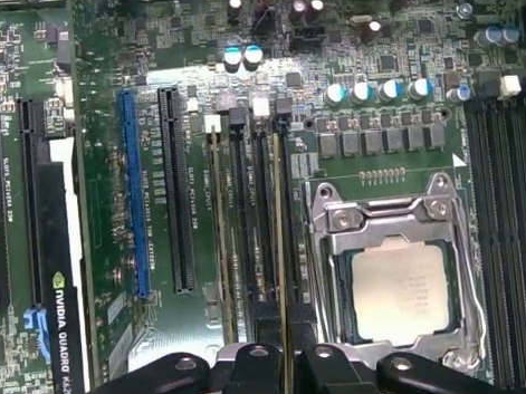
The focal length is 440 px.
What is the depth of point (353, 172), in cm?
20.7
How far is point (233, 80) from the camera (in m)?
0.20
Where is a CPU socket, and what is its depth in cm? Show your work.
Position in the image: (393, 271)
Edges: (314, 284), (473, 271)
Apparent span = sqrt((473 - 314)**2 + (284 - 271)**2) = 160 px
True span ~ 7.5 cm
Distance = focal length * true span / apparent span = 440 * 7.5 / 160 = 20.6 cm
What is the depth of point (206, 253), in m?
0.20
